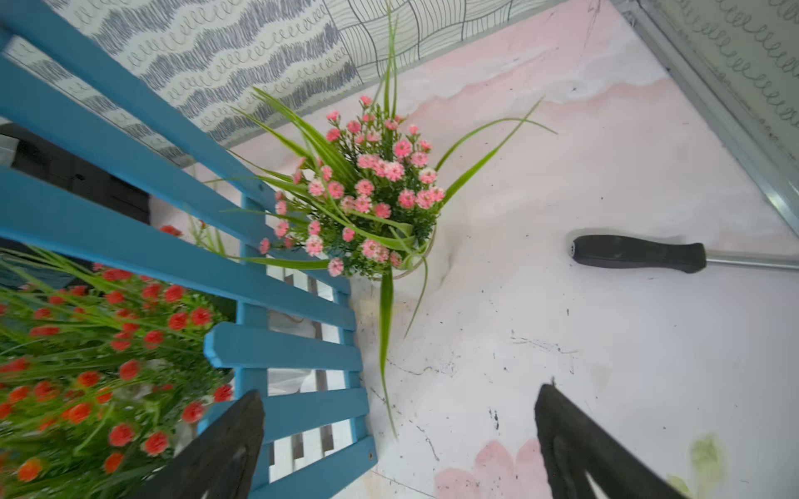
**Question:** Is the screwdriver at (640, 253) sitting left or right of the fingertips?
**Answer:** Right.

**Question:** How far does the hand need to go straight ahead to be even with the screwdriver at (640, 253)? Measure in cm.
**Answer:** Roughly 13.6 centimeters.

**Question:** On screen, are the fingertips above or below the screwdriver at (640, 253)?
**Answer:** Below.

